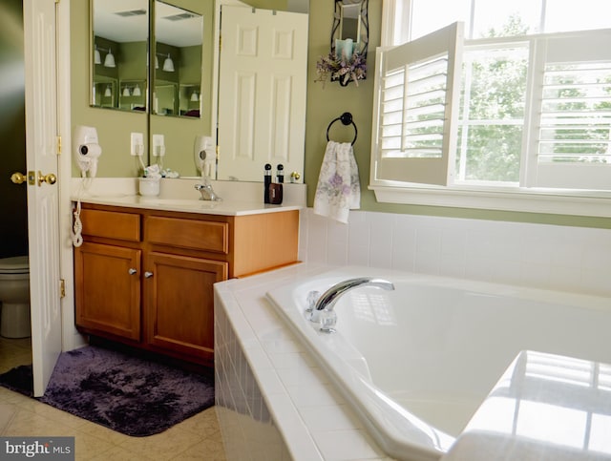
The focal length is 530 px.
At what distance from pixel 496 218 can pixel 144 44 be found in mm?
2345

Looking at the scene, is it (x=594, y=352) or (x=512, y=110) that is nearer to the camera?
(x=594, y=352)

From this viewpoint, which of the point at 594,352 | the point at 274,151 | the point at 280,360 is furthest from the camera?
the point at 274,151

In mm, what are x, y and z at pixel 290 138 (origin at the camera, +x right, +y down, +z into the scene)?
(-84, -518, 2975)

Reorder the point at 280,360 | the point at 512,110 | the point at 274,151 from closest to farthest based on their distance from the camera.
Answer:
the point at 280,360, the point at 512,110, the point at 274,151

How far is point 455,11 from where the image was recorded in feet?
8.50

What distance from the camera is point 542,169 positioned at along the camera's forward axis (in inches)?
89.9

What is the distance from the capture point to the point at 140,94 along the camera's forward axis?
10.8ft

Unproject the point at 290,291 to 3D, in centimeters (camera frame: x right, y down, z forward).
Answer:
(-6, 24, 210)

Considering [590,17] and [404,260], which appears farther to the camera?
[404,260]

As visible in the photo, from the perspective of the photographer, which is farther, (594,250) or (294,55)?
(294,55)

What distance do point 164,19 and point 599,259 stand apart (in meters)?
2.79

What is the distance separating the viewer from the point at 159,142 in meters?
3.39

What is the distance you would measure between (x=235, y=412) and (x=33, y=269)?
4.11 feet

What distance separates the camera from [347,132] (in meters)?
2.84

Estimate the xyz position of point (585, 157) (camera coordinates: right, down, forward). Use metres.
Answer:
(1.17, -0.30, 2.20)

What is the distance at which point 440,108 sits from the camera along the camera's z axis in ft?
7.35

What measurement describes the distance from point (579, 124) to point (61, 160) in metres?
2.53

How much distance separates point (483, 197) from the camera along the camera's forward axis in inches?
97.5

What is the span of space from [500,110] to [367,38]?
77 centimetres

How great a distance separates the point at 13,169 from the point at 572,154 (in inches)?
151

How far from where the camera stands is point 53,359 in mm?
2668

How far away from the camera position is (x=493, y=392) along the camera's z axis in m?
0.80
